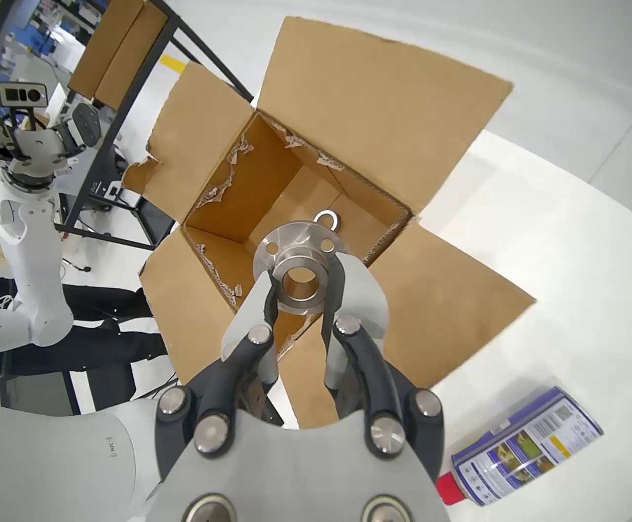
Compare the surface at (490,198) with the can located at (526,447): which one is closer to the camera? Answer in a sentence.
That's the can located at (526,447).

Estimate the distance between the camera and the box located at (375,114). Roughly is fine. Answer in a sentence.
It's 25 centimetres away.

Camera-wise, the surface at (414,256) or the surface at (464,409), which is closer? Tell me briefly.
Should be the surface at (414,256).

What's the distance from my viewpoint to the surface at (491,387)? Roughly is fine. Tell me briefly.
Maybe 31 centimetres.

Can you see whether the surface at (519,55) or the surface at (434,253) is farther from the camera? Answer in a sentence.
It's the surface at (519,55).

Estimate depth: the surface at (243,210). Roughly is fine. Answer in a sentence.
I'd say 48 centimetres.

